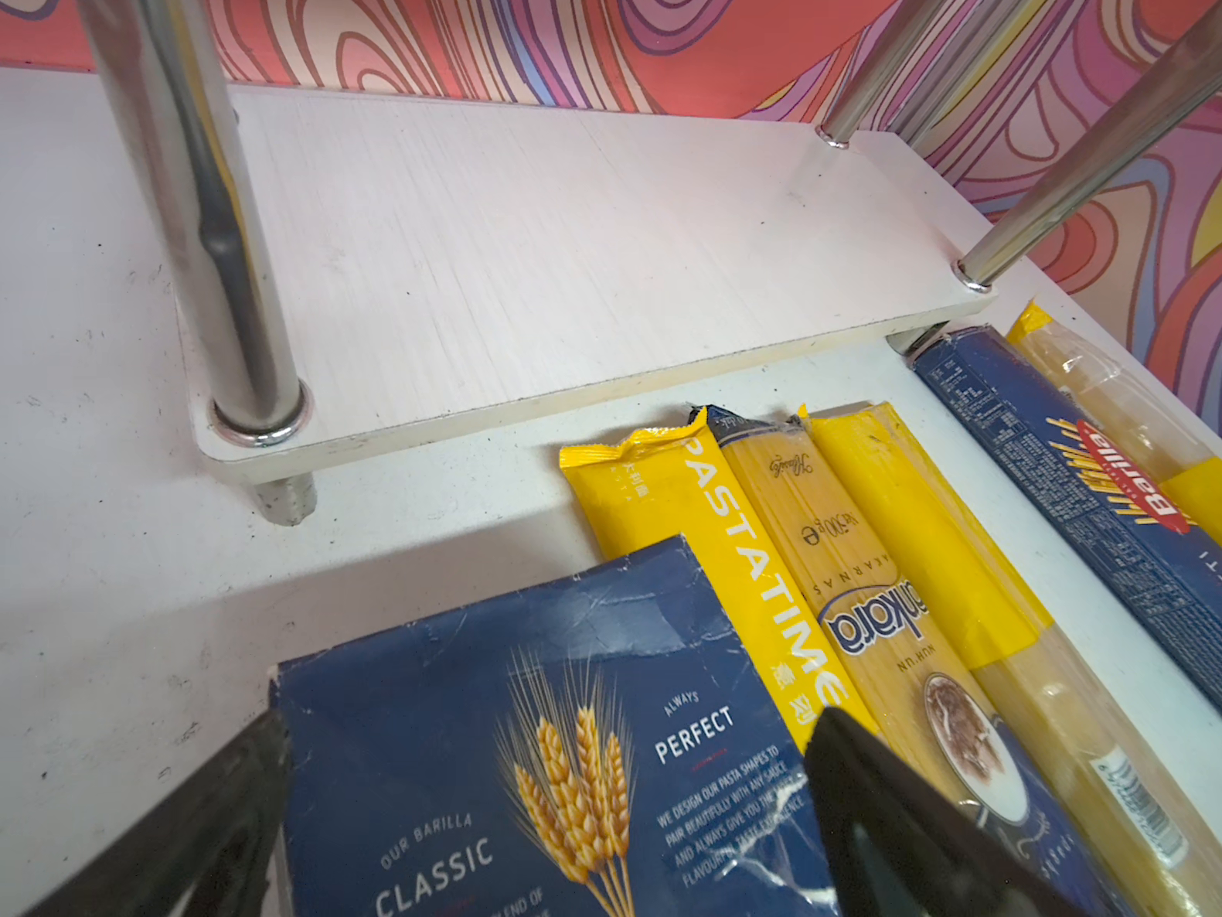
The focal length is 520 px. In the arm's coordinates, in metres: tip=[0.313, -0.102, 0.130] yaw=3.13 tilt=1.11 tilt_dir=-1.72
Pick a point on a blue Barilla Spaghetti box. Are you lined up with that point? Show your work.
Blue Barilla Spaghetti box: at (1147, 562)
Going straight down, the gripper lands at: (491, 781)
Gap right in the image ≈ 0.417 m
Gap up in the image ≈ 0.120 m
Image right, in the arm's axes = (cos(yaw), sin(yaw)) = (cos(3.13), sin(3.13)) = (-1.000, 0.012)
Image up, in the arm's axes = (-sin(yaw), cos(yaw)) = (-0.012, -1.000)
Move = gap right × image right + gap up × image up = 0.417 × (-1.000, 0.012) + 0.120 × (-0.012, -1.000) = (-0.418, -0.115) m
Target = tip + move = (0.313, -0.102) + (-0.418, -0.115) = (-0.105, -0.217) m
Length of the move = √((-0.418)² + (-0.115)²) = 0.434 m
Lined up (within 0.02 m)? 0.434 ≥ 0.02, so no
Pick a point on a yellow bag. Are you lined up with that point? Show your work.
Yellow bag: at (658, 488)
Going straight down, the gripper lands at: (491, 781)
Gap right in the image ≈ 0.080 m
Gap up in the image ≈ 0.117 m
Image right, in the arm's axes = (cos(yaw), sin(yaw)) = (cos(3.13), sin(3.13)) = (-1.000, 0.012)
Image up, in the arm's axes = (-sin(yaw), cos(yaw)) = (-0.012, -1.000)
Move = gap right × image right + gap up × image up = 0.080 × (-1.000, 0.012) + 0.117 × (-0.012, -1.000) = (-0.081, -0.116) m
Target = tip + move = (0.313, -0.102) + (-0.081, -0.116) = (0.232, -0.218) m
Length of the move = √((-0.081)² + (-0.116)²) = 0.141 m
Lined up (within 0.02 m)? 0.141 ≥ 0.02, so no
